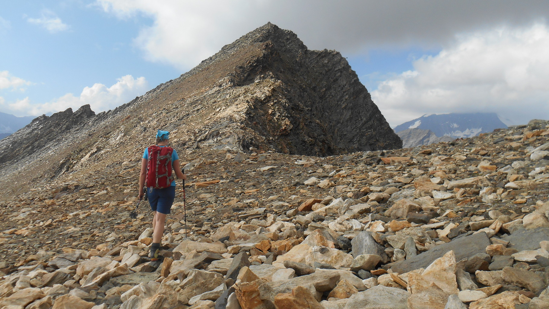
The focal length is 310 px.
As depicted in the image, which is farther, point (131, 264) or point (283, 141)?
point (283, 141)

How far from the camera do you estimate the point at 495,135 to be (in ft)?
34.5

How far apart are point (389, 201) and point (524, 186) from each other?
7.08 feet

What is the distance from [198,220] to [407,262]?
4.70 metres

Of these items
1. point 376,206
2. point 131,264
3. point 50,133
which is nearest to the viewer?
point 131,264

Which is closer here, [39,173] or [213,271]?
[213,271]

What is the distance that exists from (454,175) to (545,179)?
1.69 m

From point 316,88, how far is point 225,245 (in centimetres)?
3981

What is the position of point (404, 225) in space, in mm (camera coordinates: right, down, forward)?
(1908, 1043, 4480)

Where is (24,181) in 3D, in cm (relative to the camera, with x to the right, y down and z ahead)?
(-2214, 241, 2711)

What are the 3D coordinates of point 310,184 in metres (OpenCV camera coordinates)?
(0.99, 0.81, 8.35)

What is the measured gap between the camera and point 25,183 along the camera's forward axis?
26641mm

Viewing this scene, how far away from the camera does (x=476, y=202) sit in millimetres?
5059

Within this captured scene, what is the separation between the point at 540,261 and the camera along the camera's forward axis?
276cm

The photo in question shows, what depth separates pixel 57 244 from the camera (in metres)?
6.29

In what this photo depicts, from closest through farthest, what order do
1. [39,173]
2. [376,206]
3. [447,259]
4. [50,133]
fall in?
[447,259] → [376,206] → [39,173] → [50,133]

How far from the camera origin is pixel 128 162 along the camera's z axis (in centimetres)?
1455

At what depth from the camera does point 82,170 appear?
1766 cm

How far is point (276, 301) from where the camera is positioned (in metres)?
2.46

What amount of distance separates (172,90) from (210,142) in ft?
68.5

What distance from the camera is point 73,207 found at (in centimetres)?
903

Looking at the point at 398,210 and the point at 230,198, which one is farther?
the point at 230,198

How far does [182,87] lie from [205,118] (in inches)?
622
